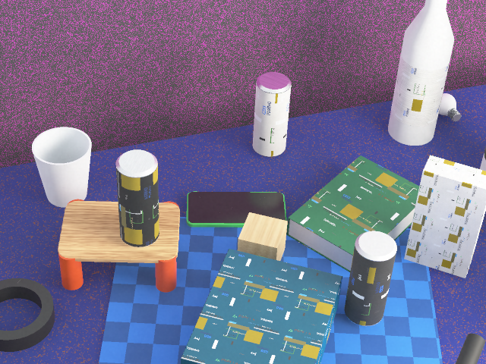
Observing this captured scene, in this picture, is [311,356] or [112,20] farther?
[112,20]

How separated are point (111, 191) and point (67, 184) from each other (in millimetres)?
88

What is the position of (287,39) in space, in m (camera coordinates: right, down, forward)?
(0.078, -0.249, 1.747)

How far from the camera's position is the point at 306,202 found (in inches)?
57.42

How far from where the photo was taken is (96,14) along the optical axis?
1592mm

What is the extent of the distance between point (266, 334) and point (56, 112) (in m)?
0.65

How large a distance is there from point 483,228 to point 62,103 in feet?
2.36

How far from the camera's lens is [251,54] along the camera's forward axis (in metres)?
1.74

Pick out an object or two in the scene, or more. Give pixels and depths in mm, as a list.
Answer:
- cup [64, 175]: 1428 mm
- can [137, 198]: 1274 mm

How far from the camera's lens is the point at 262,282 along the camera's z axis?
130.5 centimetres

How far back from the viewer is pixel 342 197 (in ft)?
4.81

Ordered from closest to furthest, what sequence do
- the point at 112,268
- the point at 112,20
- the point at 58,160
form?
the point at 112,268
the point at 58,160
the point at 112,20

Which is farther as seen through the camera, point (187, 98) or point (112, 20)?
point (187, 98)

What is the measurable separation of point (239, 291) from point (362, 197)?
0.28 metres

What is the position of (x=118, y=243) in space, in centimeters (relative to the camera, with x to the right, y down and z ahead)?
(-16.8, 8.3, 134.3)

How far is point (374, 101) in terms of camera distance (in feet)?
6.27

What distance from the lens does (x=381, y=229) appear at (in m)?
1.42

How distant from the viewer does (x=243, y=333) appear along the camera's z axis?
1.24 metres
